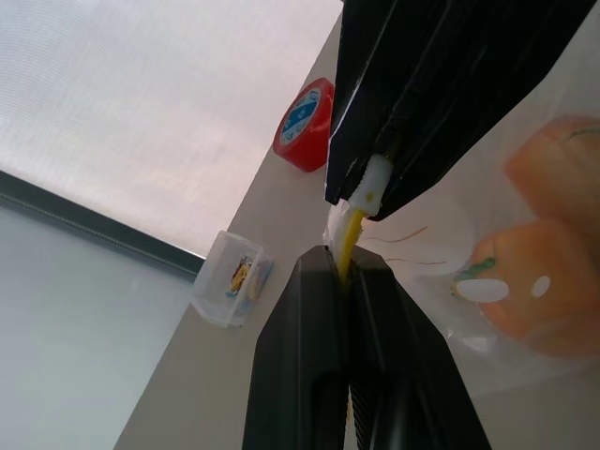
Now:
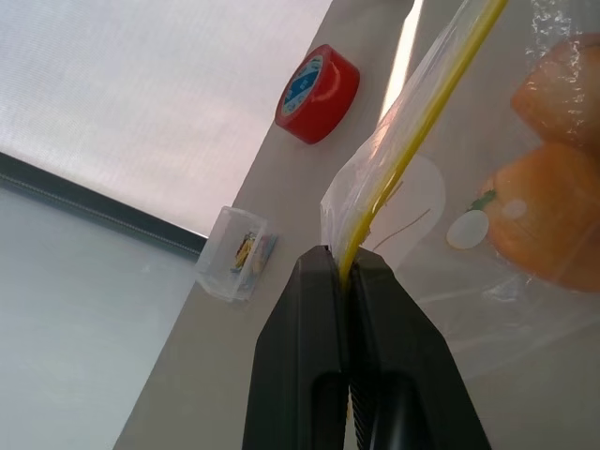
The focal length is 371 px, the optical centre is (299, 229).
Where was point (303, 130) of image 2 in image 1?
[300, 159]
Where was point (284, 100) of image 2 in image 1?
[282, 129]
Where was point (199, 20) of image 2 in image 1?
[200, 45]
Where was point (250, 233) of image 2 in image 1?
[246, 258]
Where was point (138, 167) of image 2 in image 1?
[135, 186]
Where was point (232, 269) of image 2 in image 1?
[228, 293]
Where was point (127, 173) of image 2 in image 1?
[125, 193]
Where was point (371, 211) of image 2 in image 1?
moved
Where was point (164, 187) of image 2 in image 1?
[161, 207]
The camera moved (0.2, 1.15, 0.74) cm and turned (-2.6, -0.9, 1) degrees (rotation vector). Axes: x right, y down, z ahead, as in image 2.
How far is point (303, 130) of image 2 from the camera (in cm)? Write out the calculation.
Match in image 1: (300, 159)
Lens distortion: small
With the camera's turn undone = (300, 159) rotated by (2.6, 0.9, -1) degrees = (304, 141)
Parallax in y = 141 − 130 = 11 px
Pixels from centre = 141 − 229 = -88 px
Depth = (focal length × move down − pixels from centre × move ahead) ÷ parallax = (371 × 1.15 − (-88) × 0.74) ÷ 11 = (426.65 − (-65.12)) ÷ 11 = 491.77 ÷ 11 = 44.7 cm
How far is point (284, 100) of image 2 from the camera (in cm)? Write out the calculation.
Match in image 1: (282, 129)
Lens distortion: small
With the camera's turn undone = (282, 129) rotated by (2.6, 0.9, -1) degrees = (286, 111)
Parallax in y = 111 − 100 = 11 px
Pixels from centre = 111 − 229 = -118 px
Depth = (focal length × move down − pixels from centre × move ahead) ÷ parallax = (371 × 1.15 − (-118) × 0.74) ÷ 11 = (426.65 − (-87.32)) ÷ 11 = 513.97 ÷ 11 = 46.7 cm
